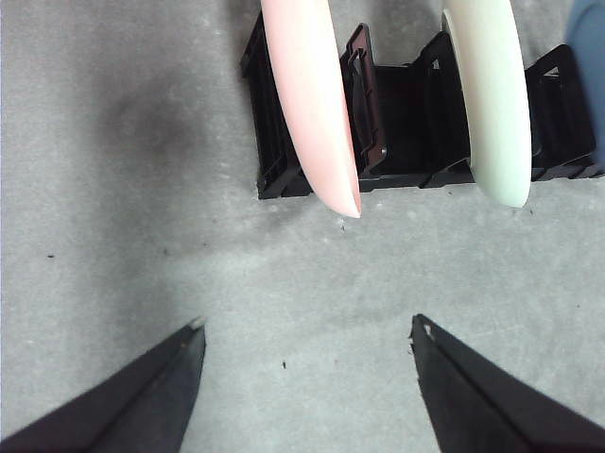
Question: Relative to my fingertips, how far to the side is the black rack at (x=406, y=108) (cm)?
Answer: 9.1 cm right.

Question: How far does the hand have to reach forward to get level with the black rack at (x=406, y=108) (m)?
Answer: Roughly 0.316 m.

